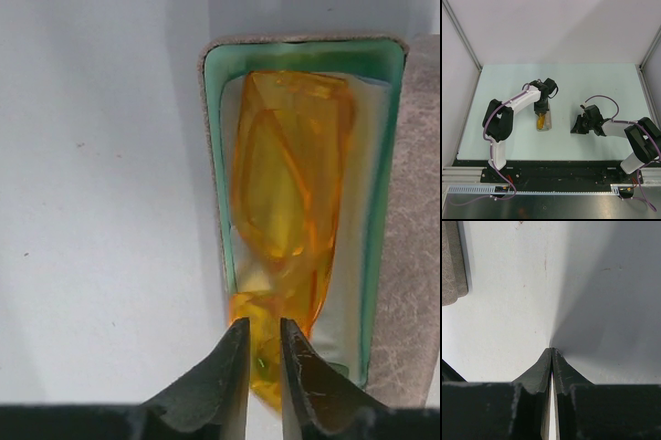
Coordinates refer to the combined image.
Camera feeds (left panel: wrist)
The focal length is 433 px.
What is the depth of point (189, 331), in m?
0.228
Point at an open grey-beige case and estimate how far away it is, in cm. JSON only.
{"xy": [430, 221], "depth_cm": 8.9}
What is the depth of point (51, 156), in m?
0.181
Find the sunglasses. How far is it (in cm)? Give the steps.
Pixel: (286, 189)
Edge pixels: (239, 234), (336, 247)
Size in the image = √((336 - 239)² + (247 - 234)²) = 98 px
Physical size ≈ 3.8 cm
Depth = focal length · physical size / size in the image = 433 · 3.8 / 98 = 16.8 cm
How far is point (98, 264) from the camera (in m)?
0.210
